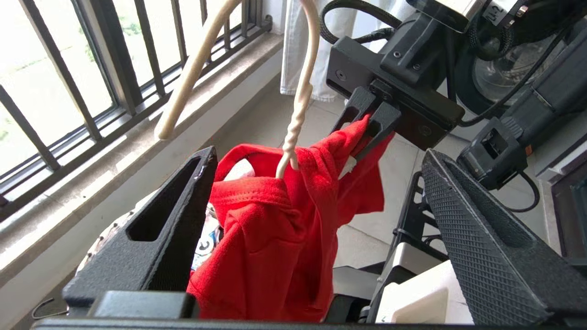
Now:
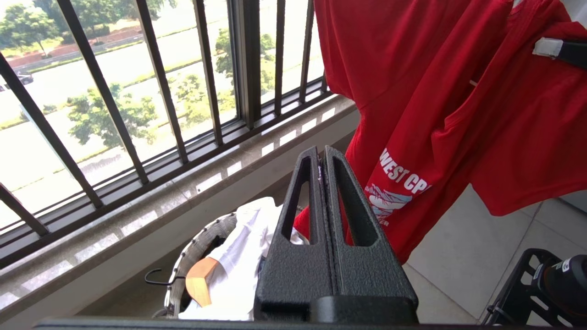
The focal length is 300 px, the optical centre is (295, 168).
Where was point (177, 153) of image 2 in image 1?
[42, 160]
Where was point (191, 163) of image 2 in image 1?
[64, 169]
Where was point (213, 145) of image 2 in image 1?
[90, 141]
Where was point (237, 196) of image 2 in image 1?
[137, 193]
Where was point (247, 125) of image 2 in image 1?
[128, 112]
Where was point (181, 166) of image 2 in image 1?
[52, 174]
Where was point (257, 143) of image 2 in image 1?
[146, 130]
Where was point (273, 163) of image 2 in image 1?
[170, 148]
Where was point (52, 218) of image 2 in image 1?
out of view
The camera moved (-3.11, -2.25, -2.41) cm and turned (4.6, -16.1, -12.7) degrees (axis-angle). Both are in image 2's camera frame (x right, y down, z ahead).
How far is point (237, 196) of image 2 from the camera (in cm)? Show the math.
Match in image 1: (137, 193)
Lens distortion: small
Corrected for the turn = (137, 193) rotated by (-4.6, 16.1, 12.7) degrees = (228, 190)
Disparity in x = 228 - 237 = -9 px, too small to triangulate
Depth by eye: about 106.6 cm
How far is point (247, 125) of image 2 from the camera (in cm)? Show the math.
Match in image 1: (128, 112)
Lens distortion: small
Corrected for the turn = (128, 112) rotated by (-4.6, 16.1, 12.7) degrees = (238, 118)
Disparity in x = 238 - 247 = -9 px, too small to triangulate
Depth by eye: about 106.4 cm
